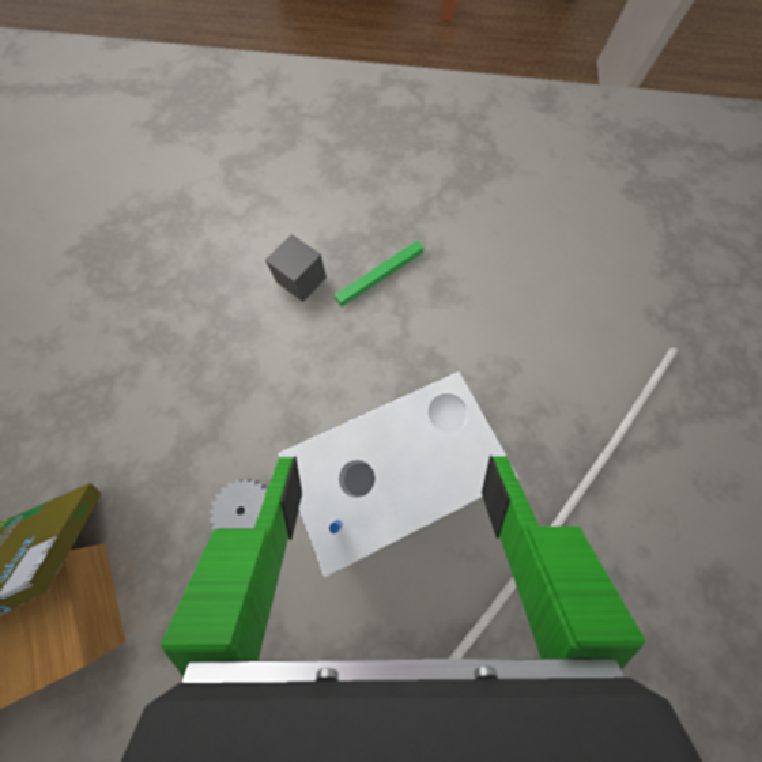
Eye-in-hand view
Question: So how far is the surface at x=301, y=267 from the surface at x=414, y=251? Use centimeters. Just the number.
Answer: 9.7

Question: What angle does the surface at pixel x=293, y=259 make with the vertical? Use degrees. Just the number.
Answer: 90

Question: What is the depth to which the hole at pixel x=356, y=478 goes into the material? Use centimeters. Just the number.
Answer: 3.0

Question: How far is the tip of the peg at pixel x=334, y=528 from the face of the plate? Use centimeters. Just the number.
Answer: 1.3

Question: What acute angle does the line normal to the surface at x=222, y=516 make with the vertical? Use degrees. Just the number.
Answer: 0

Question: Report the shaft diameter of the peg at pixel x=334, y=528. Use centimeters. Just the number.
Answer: 0.5

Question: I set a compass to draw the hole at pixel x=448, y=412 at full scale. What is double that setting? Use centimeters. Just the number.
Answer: 2.2

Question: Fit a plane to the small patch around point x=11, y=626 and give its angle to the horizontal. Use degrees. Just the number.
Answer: 0

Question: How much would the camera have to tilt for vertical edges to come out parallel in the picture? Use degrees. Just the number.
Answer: 73

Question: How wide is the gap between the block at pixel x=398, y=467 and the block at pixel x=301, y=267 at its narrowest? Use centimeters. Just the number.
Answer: 12.3

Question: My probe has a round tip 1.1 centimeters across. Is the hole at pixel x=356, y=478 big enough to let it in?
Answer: Yep.

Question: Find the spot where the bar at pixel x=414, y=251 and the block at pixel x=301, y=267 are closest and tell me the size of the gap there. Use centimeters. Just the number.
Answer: 2.0

